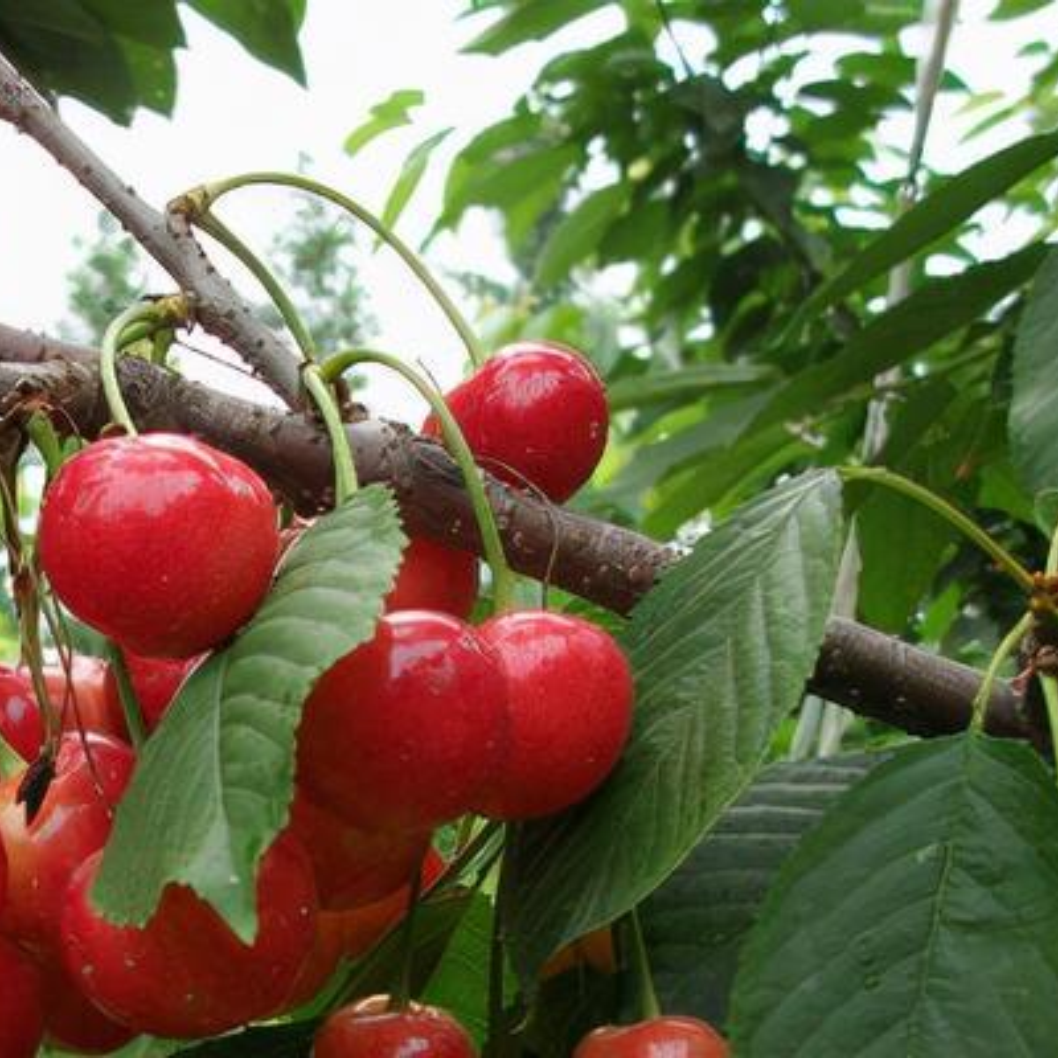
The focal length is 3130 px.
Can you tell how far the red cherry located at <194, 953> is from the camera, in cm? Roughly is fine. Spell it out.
Thirty centimetres
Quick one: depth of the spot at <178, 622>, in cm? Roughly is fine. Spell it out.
Thirty centimetres
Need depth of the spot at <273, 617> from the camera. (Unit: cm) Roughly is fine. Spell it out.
Thirty centimetres
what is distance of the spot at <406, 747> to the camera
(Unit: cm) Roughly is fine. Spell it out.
Thirty centimetres
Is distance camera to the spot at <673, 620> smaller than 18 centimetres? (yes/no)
No
